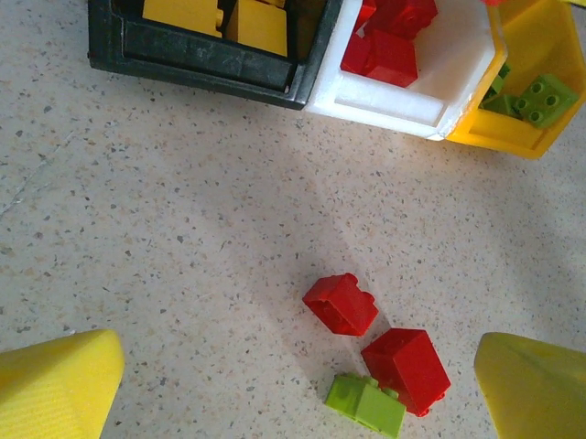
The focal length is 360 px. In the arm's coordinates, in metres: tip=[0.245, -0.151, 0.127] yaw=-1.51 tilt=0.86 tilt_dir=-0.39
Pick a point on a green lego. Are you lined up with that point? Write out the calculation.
Green lego: at (357, 397)
Where the gripper would land if lowered straight down: (200, 333)
Error right in the picture ≈ 0.082 m
Error up in the picture ≈ -0.033 m
Picture right, in the arm's axes = (cos(yaw), sin(yaw)) = (cos(-1.51), sin(-1.51)) = (0.061, -0.998)
Picture up, in the arm's axes = (-sin(yaw), cos(yaw)) = (0.998, 0.061)
Move = error right × picture right + error up × picture up = 0.082 × (0.061, -0.998) + (-0.033) × (0.998, 0.061) = (-0.028, -0.084) m
Target = tip + move = (0.245, -0.151) + (-0.028, -0.084) = (0.217, -0.235) m
Distance to move = √((-0.028)² + (-0.084)²) = 0.089 m
Lined up (within 0.02 m)? 0.089 ≥ 0.02, so no
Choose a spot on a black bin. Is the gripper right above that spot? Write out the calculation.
Black bin: at (129, 45)
Where the gripper would land if lowered straight down: (200, 333)
Error right in the picture ≈ -0.055 m
Error up in the picture ≈ 0.137 m
Picture right, in the arm's axes = (cos(yaw), sin(yaw)) = (cos(-1.51), sin(-1.51)) = (0.061, -0.998)
Picture up, in the arm's axes = (-sin(yaw), cos(yaw)) = (0.998, 0.061)
Move = error right × picture right + error up × picture up = -0.055 × (0.061, -0.998) + 0.137 × (0.998, 0.061) = (0.133, 0.063) m
Target = tip + move = (0.245, -0.151) + (0.133, 0.063) = (0.378, -0.088) m
Distance to move = √(0.133² + 0.063²) = 0.147 m
Lined up (within 0.02 m)? 0.147 ≥ 0.02, so no
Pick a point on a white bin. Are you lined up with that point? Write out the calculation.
White bin: at (454, 49)
Where the gripper would land if lowered straight down: (200, 333)
Error right in the picture ≈ 0.154 m
Error up in the picture ≈ 0.198 m
Picture right, in the arm's axes = (cos(yaw), sin(yaw)) = (cos(-1.51), sin(-1.51)) = (0.061, -0.998)
Picture up, in the arm's axes = (-sin(yaw), cos(yaw)) = (0.998, 0.061)
Move = error right × picture right + error up × picture up = 0.154 × (0.061, -0.998) + 0.198 × (0.998, 0.061) = (0.207, -0.142) m
Target = tip + move = (0.245, -0.151) + (0.207, -0.142) = (0.452, -0.293) m
Distance to move = √(0.207² + (-0.142)²) = 0.251 m
Lined up (within 0.02 m)? 0.251 ≥ 0.02, so no
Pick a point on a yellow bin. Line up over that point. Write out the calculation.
Yellow bin: at (540, 36)
Where the gripper would land if lowered straight down: (200, 333)
Error right in the picture ≈ 0.272 m
Error up in the picture ≈ 0.259 m
Picture right, in the arm's axes = (cos(yaw), sin(yaw)) = (cos(-1.51), sin(-1.51)) = (0.061, -0.998)
Picture up, in the arm's axes = (-sin(yaw), cos(yaw)) = (0.998, 0.061)
Move = error right × picture right + error up × picture up = 0.272 × (0.061, -0.998) + 0.259 × (0.998, 0.061) = (0.275, -0.256) m
Target = tip + move = (0.245, -0.151) + (0.275, -0.256) = (0.520, -0.407) m
Distance to move = √(0.275² + (-0.256)²) = 0.376 m
Lined up before the move (within 0.02 m)? 0.376 ≥ 0.02, so no
